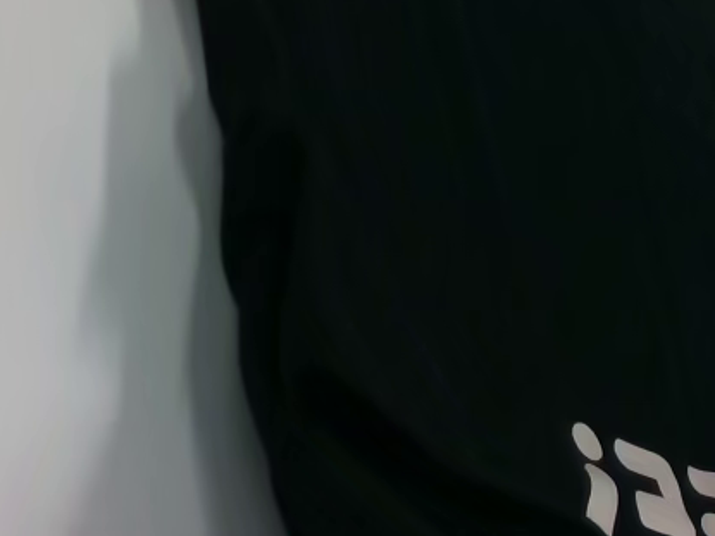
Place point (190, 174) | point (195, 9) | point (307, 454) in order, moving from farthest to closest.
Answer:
point (195, 9) > point (190, 174) > point (307, 454)

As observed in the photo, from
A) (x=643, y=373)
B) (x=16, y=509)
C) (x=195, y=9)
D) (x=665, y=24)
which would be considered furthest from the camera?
(x=665, y=24)

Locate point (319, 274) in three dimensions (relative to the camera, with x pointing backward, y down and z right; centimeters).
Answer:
(-24.3, 0.2, -0.9)

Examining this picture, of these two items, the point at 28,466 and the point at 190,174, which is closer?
the point at 28,466

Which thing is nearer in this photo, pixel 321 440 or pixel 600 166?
pixel 321 440

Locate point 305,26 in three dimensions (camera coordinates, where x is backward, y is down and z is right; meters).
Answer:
(-0.325, -0.074, -0.016)

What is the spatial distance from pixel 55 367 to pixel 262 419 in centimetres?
4.6

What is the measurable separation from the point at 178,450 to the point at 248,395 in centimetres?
2.1

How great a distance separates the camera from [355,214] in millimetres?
282

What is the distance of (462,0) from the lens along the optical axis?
1.350 feet

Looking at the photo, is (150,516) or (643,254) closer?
(150,516)

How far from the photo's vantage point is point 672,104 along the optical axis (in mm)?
517

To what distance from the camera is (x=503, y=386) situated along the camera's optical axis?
12.30 inches

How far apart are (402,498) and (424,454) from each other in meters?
0.01

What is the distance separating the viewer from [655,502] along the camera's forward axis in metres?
0.34

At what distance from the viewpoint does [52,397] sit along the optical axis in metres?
0.21

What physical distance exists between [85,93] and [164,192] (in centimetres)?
3.0

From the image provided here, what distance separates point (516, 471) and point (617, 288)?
127 millimetres

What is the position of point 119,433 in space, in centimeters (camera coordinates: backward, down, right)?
(-21.8, 3.4, -4.9)

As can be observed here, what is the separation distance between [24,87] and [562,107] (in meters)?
0.24

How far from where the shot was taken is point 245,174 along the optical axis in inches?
10.35

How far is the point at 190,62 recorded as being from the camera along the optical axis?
29.3 centimetres

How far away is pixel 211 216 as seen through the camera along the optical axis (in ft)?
0.88
